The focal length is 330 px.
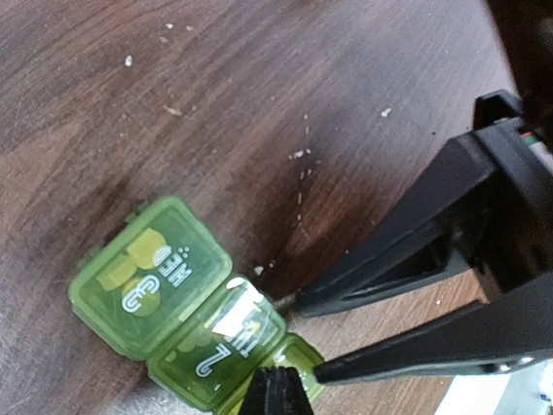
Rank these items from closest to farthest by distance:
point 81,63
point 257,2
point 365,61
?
point 81,63 < point 257,2 < point 365,61

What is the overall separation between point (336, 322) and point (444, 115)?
148 millimetres

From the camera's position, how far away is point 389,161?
160mm

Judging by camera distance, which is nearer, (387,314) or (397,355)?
(397,355)

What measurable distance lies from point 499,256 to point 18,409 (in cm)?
18.4

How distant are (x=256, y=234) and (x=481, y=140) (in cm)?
8.6

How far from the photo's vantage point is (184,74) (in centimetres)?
11.0

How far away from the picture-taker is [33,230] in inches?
3.29

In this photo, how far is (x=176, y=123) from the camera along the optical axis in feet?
0.35

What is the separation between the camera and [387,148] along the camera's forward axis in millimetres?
160

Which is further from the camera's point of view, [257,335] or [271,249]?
[271,249]

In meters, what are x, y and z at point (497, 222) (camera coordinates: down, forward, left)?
(0.005, 0.096, -0.076)

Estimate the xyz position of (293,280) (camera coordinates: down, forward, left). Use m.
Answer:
(0.029, 0.130, -0.007)

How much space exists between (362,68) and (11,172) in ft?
0.52

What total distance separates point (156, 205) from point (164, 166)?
0.097 feet

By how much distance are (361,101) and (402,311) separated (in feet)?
0.37

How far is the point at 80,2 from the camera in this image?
8.9 centimetres

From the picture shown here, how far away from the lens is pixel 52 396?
8.1cm

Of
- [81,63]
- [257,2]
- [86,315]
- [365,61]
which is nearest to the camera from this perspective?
[86,315]

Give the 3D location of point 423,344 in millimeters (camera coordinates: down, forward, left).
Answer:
(36, 76, -40)

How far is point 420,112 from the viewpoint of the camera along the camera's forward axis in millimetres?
176

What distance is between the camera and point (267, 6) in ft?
0.42
